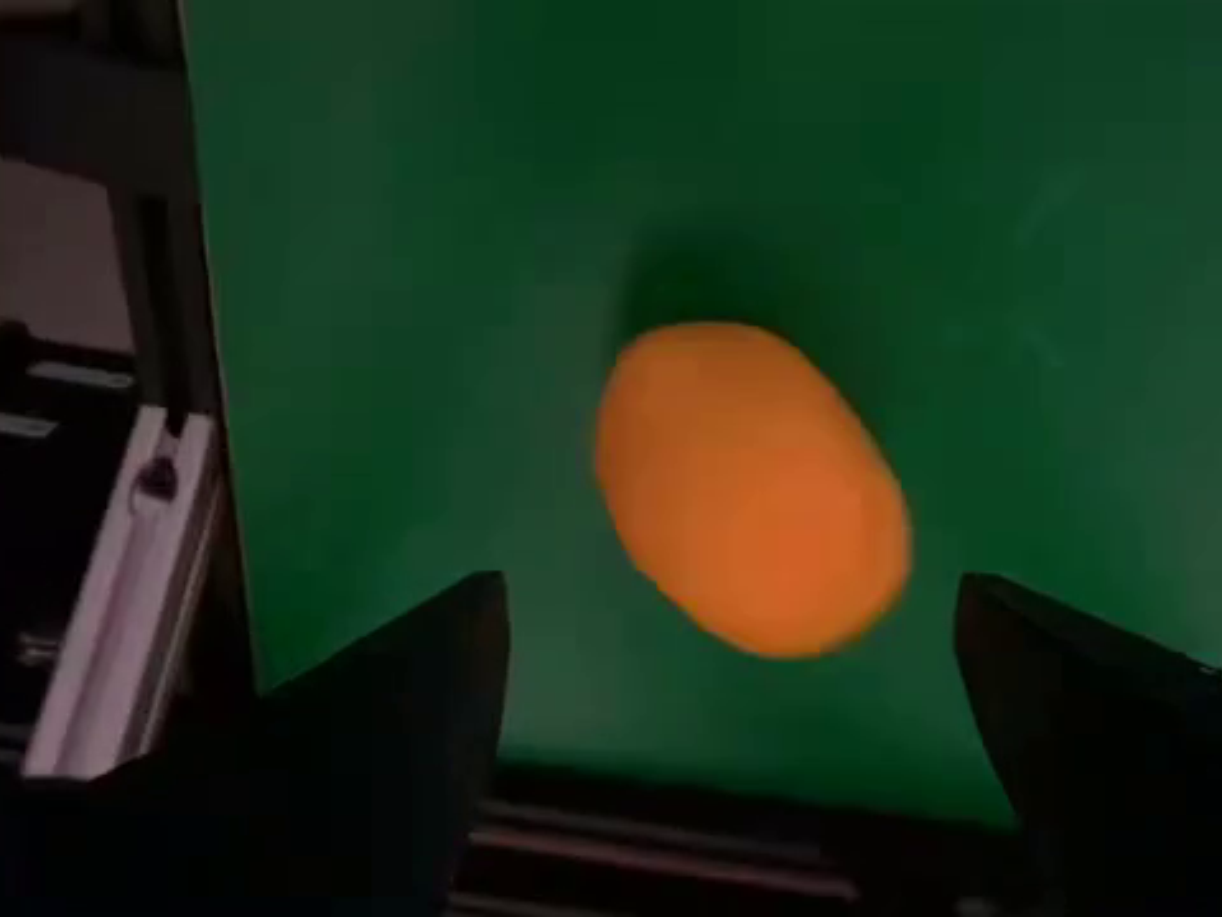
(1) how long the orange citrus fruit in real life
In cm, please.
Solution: 7.4
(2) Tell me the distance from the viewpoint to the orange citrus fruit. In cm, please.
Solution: 14.7
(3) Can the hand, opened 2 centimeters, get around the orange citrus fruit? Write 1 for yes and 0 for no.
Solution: 0
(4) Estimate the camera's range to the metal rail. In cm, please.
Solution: 21.0
